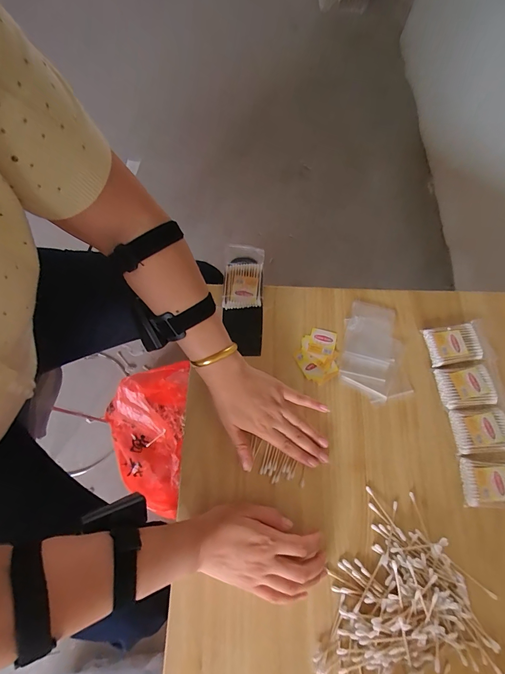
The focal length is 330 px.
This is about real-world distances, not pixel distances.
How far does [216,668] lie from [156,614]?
3.39 inches

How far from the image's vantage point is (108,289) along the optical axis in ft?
1.845

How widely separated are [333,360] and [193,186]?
1.055 m

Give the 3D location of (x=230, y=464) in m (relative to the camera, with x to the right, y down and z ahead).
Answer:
(-0.028, 0.167, 0.434)

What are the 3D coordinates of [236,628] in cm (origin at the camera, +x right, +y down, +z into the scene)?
(-1.8, 33.0, 37.5)

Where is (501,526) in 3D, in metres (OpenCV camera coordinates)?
(0.311, 0.237, 0.413)

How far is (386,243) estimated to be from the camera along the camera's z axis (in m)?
1.143

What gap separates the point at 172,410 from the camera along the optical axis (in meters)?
0.804

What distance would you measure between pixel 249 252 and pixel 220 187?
838mm

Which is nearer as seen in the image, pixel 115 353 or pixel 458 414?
pixel 458 414

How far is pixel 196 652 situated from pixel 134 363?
74.2 cm

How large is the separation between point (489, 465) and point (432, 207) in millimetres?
972

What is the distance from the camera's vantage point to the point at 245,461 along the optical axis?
1.380 feet

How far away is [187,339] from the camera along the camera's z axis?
15.36 inches

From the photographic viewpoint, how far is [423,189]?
1153mm

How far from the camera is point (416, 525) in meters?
0.415

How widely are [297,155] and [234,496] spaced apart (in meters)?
1.170

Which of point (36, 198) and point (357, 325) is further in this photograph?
point (357, 325)

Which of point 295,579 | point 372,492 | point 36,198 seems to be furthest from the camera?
point 372,492

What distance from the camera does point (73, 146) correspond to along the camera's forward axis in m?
0.245

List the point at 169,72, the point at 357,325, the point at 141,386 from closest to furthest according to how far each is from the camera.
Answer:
the point at 357,325
the point at 141,386
the point at 169,72

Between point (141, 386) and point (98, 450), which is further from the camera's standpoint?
point (98, 450)

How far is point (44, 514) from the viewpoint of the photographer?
429 millimetres
